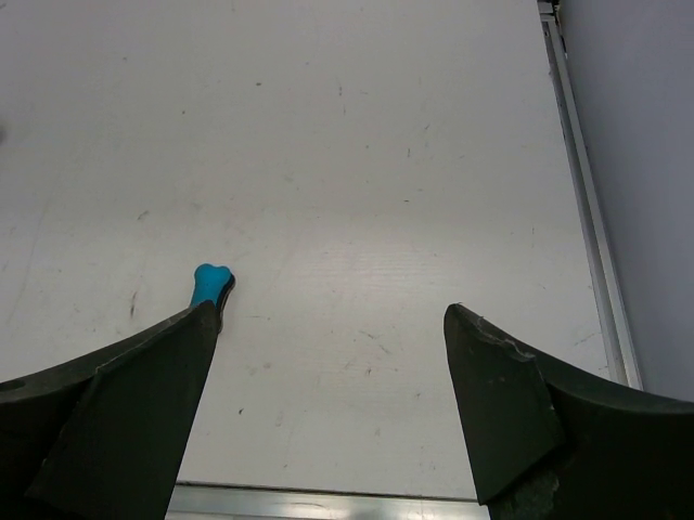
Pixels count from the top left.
Q: Depth estimate for the spot at pixel (467, 262), please. I need it in centimeters.
A: about 45.2 cm
Q: Please tell me the depth of the spot at pixel (332, 496) as seen from the camera. I need it in centimeters.
A: about 37.1 cm
Q: Which is nearer in depth, the spot at pixel (492, 271) or the spot at pixel (431, 77)?
A: the spot at pixel (492, 271)
Q: distance from camera to the spot at pixel (137, 295)? I need it in centimeters.
A: about 45.6 cm
Q: Which is further off, the spot at pixel (196, 395) or the spot at pixel (240, 25)?
A: the spot at pixel (240, 25)
Q: Report the point-to-point distance between the spot at pixel (137, 295) and the spot at pixel (431, 77). I need it in centimeters.
A: about 45.2 cm
Q: In three-dimensional space, how far apart are the spot at pixel (196, 395) and the spot at pixel (492, 271)? I need it in centimeters.
A: about 37.5 cm
